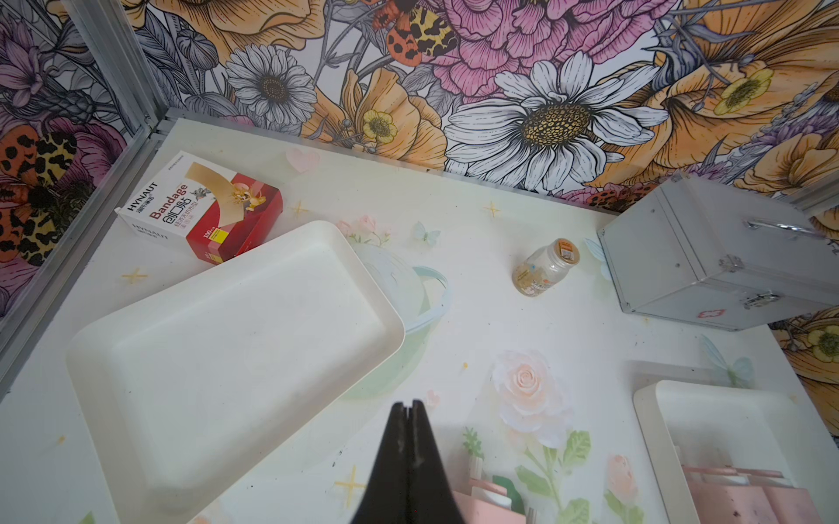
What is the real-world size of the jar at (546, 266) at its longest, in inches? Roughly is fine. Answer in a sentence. Measured end to end, the jar at (546, 266) is approximately 4 inches.
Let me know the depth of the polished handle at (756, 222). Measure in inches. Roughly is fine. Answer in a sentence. The picture puts the polished handle at (756, 222) at a depth of 17 inches.
